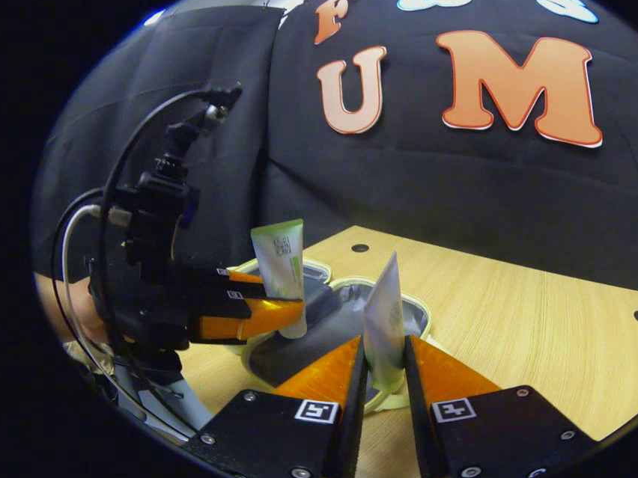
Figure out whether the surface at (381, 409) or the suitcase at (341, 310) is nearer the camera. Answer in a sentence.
Out of the suitcase at (341, 310) and the surface at (381, 409), closest to the camera is the surface at (381, 409).

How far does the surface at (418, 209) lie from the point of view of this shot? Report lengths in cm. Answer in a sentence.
From the lens, the surface at (418, 209) is about 60.1 cm away.

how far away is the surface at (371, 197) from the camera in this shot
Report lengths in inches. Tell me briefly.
The surface at (371, 197) is at a depth of 27.9 in.

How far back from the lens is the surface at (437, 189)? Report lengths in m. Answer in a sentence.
From the lens, the surface at (437, 189) is about 0.527 m away.

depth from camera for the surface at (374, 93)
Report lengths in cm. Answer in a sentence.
Along the camera's viewing axis, the surface at (374, 93) is 51.9 cm out.

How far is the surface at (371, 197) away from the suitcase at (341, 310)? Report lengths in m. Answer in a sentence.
The actual distance between the surface at (371, 197) and the suitcase at (341, 310) is close to 0.417 m.

